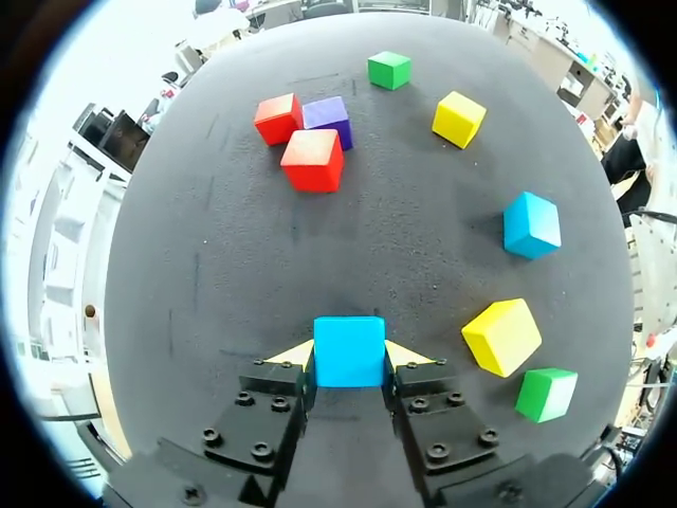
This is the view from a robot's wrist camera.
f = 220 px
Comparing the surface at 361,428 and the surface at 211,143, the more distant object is the surface at 211,143.
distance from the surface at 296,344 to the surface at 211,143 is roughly 0.214 meters
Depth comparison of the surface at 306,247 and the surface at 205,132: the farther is the surface at 205,132.
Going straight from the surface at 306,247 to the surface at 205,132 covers 0.201 meters.
